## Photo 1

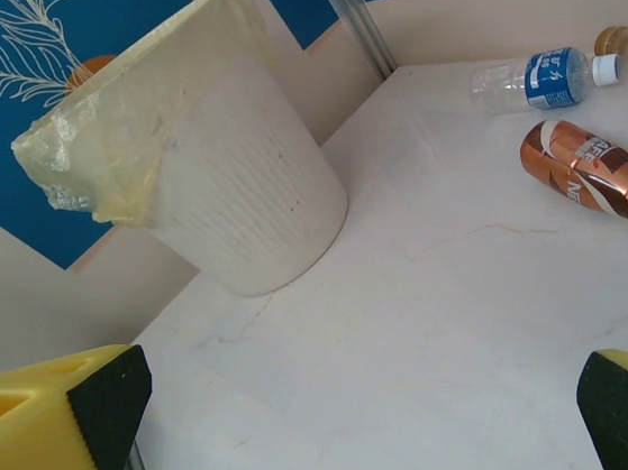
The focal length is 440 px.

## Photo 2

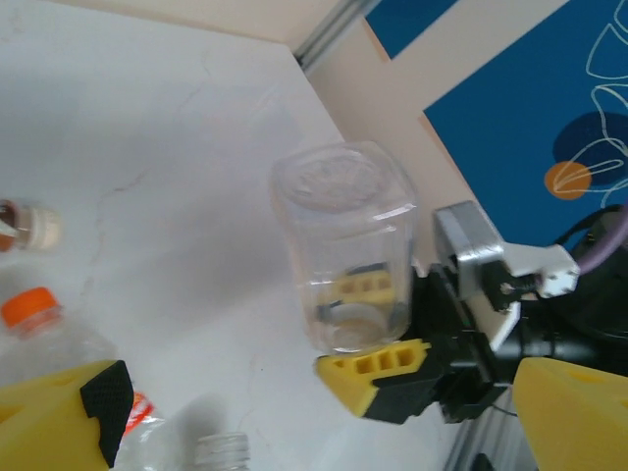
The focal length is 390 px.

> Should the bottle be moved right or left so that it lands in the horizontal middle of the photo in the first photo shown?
left
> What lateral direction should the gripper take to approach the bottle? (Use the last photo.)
left
